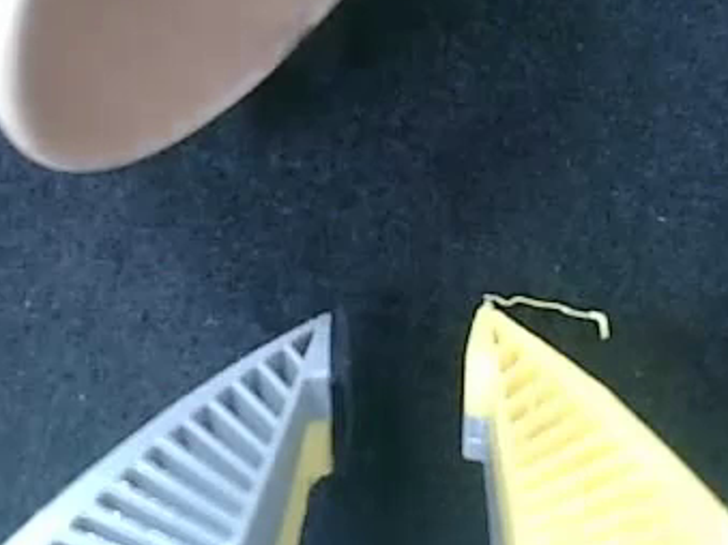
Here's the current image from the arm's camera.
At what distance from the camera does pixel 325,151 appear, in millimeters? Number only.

143

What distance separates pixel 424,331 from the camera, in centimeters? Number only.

14.1

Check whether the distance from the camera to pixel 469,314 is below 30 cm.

Yes

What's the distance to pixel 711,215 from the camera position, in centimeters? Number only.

13.7

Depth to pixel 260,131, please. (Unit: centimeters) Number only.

14.4

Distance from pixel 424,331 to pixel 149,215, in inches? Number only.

1.7

